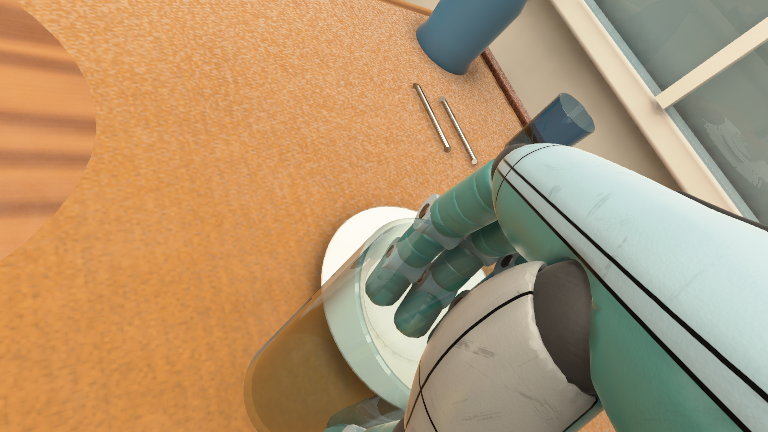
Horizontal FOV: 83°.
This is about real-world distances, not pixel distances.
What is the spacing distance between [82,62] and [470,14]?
0.485m

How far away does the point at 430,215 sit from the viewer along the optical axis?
184 mm

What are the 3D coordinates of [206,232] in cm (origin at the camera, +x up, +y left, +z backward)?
(-1.3, 14.0, -34.2)

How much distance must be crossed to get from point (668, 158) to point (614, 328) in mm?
764

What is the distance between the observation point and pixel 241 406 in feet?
0.964

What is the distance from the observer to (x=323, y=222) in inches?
16.11

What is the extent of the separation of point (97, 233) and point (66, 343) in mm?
76

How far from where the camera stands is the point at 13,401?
235mm

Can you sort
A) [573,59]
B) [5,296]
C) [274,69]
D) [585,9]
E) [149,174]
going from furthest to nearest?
[573,59], [585,9], [274,69], [149,174], [5,296]

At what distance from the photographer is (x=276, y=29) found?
51.6 cm

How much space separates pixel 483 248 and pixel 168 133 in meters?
0.299

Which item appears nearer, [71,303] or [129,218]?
[71,303]

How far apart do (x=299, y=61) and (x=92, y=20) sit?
0.202 metres

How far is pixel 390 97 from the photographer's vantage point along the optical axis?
0.572 meters

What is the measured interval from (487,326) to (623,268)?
1.09 inches

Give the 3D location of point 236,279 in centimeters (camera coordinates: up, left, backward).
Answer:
(-4.9, 11.4, -33.6)

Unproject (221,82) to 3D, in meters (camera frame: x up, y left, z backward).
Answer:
(0.132, 0.160, -0.429)

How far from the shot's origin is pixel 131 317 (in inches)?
11.24

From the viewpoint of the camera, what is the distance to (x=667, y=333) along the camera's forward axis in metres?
0.062

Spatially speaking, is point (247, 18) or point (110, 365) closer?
point (110, 365)

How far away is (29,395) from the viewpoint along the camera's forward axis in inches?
9.45

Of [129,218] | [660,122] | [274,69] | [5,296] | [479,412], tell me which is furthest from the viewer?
[660,122]

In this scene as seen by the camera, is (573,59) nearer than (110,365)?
No
